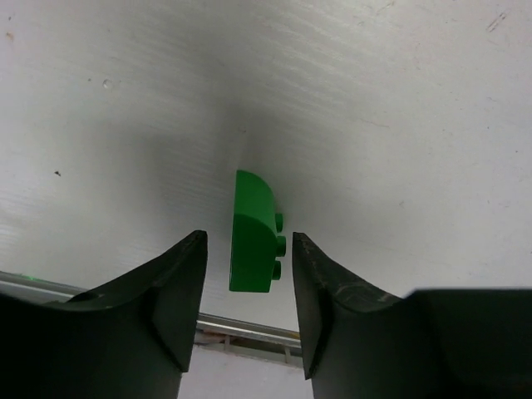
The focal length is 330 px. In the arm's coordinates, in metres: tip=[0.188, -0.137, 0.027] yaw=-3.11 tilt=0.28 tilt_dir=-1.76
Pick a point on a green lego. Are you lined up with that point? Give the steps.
Green lego: at (253, 233)
Going straight down, the gripper lands at: (248, 239)
Gap right in the picture ~ 0.002 m
Gap up in the picture ~ 0.013 m
Picture right, in the arm's axes = (cos(yaw), sin(yaw)) = (cos(-3.11), sin(-3.11)) = (-1.000, -0.032)
Picture up, in the arm's axes = (-sin(yaw), cos(yaw)) = (0.032, -1.000)
Move = gap right * picture right + gap up * picture up = 0.002 * (-1.000, -0.032) + 0.013 * (0.032, -1.000) = (-0.002, -0.013) m
Goal = tip + move = (0.188, -0.137) + (-0.002, -0.013) = (0.186, -0.150) m
Length of the move = sqrt((-0.002)**2 + (-0.013)**2) = 0.013 m
Lined up (within 0.02 m)? 0.013 < 0.02, so yes
